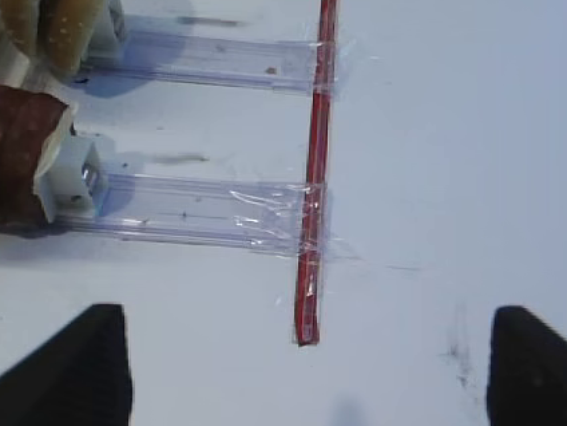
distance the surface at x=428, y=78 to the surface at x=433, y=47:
2.8 cm
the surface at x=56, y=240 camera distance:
32.7 cm
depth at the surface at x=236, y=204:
34.1 cm
